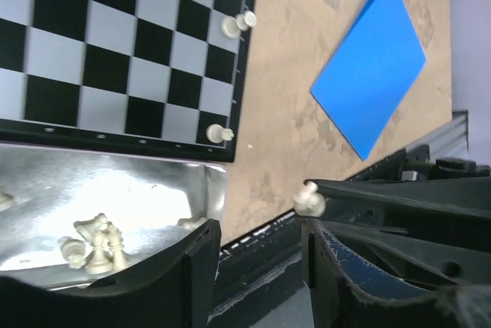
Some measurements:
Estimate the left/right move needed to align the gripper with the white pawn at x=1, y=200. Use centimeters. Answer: left by 19.3
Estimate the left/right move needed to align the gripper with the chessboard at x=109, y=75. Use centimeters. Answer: left by 12.7
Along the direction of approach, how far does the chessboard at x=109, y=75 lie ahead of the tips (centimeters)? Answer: 13.6
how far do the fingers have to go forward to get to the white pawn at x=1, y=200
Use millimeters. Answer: 50
